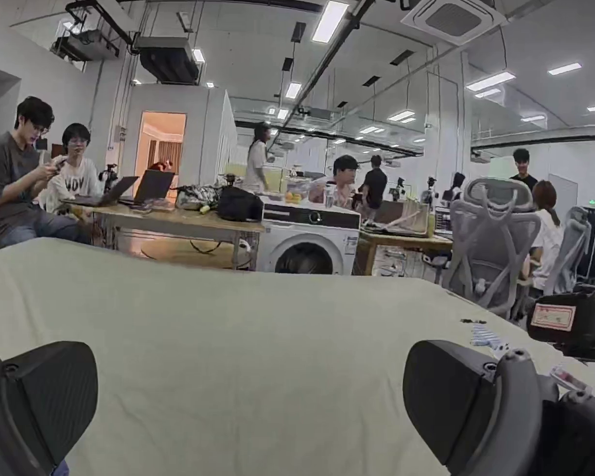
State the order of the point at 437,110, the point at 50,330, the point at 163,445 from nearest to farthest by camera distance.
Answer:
the point at 163,445
the point at 50,330
the point at 437,110

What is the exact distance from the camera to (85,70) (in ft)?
13.369

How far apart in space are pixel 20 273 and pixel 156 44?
5209 millimetres

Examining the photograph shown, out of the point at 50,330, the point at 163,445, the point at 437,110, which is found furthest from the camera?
the point at 437,110

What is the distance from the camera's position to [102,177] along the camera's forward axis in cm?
299.4

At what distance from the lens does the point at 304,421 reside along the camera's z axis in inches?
16.38

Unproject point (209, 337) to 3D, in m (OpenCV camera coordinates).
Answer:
(-0.202, 0.244, 0.620)

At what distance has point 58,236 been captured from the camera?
1164 millimetres

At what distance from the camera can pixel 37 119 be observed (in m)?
0.928

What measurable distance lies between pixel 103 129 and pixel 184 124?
1910 millimetres

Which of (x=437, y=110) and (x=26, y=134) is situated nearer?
(x=26, y=134)

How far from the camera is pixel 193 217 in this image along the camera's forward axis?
4.376 feet

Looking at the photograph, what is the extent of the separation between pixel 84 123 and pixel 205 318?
6.195 m

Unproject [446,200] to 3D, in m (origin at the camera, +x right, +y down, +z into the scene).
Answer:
(2.461, -0.552, 4.155)

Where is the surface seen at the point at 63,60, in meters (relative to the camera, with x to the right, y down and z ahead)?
(-4.457, -3.447, 3.242)

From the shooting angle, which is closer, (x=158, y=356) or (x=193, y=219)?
(x=158, y=356)

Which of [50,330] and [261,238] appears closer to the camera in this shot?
[50,330]

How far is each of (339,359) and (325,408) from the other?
0.589ft

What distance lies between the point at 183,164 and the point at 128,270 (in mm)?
5598

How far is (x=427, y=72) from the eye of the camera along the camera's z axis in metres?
6.043

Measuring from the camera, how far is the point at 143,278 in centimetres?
85.7

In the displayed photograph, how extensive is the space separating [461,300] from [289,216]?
0.994m

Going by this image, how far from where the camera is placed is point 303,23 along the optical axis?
5.427 metres
